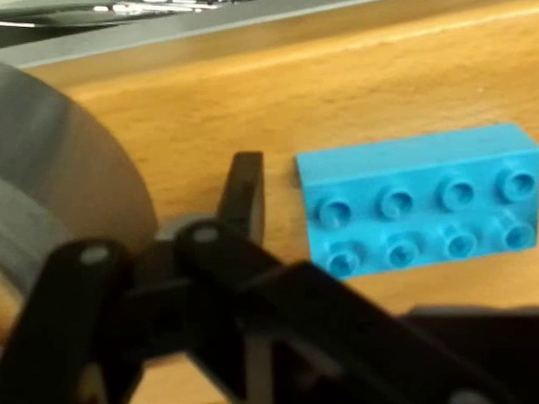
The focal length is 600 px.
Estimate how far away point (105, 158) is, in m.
0.156
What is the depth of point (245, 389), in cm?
10.3
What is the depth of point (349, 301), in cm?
8.8
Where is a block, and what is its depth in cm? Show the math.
Pixel: (424, 203)
Endpoints: (415, 136), (434, 264)
Size in the image = √((434 − 415)² + (264 − 136)²) = 129 px
Real size ≈ 3.5 cm
Distance = focal length × real size / size in the image = 600 × 3.5 / 129 = 16.3 cm
